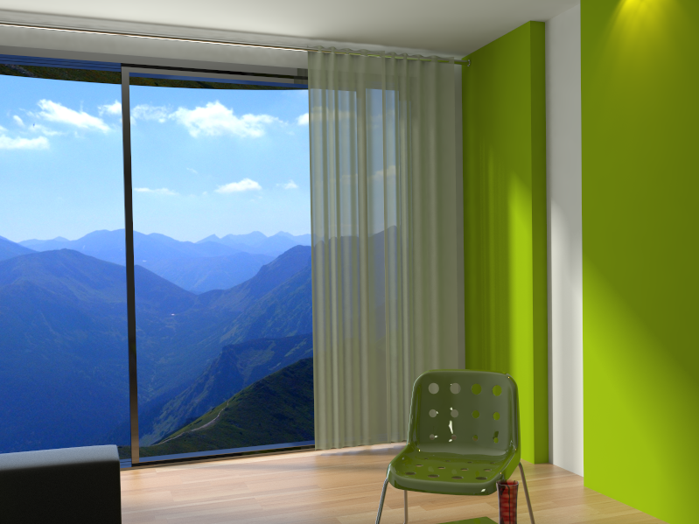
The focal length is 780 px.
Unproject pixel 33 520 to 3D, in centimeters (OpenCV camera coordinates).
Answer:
(-96, 79, 237)

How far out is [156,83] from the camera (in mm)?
10826

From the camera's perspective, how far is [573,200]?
14.3 ft

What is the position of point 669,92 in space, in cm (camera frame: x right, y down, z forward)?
(145, -77, 347)

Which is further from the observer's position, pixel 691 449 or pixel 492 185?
pixel 492 185

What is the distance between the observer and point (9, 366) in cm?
1010

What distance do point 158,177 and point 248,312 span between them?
7.33ft

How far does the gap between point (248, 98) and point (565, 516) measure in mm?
8580

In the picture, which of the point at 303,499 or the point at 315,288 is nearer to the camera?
the point at 303,499

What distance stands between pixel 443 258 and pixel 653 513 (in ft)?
7.23

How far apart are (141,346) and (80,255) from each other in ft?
4.83

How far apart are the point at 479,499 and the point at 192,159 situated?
8026 millimetres

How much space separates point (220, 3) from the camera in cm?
428

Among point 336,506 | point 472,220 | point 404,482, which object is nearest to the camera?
point 404,482

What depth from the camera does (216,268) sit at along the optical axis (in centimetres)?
1099

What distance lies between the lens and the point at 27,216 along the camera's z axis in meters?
10.2

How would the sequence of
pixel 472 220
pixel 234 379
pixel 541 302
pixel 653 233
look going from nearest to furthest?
pixel 653 233, pixel 541 302, pixel 472 220, pixel 234 379

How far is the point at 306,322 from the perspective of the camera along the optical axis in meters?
11.1

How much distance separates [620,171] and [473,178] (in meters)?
1.55

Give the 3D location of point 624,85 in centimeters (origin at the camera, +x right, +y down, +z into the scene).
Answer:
(134, -86, 377)

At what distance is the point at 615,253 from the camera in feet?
12.6

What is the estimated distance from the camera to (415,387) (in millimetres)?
3299

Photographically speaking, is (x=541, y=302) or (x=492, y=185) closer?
(x=541, y=302)
